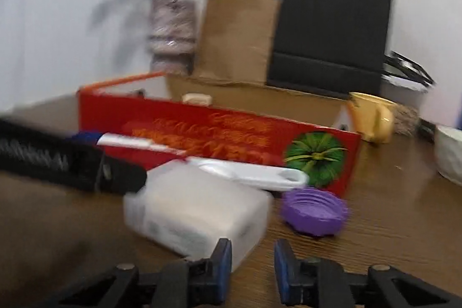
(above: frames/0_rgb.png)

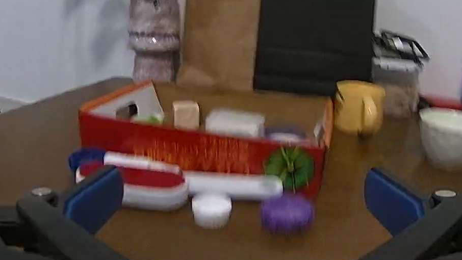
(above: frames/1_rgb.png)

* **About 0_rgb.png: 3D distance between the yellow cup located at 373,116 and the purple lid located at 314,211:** 36 centimeters
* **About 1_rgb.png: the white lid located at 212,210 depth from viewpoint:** 37 centimeters
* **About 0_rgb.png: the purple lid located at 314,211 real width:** 5 centimeters
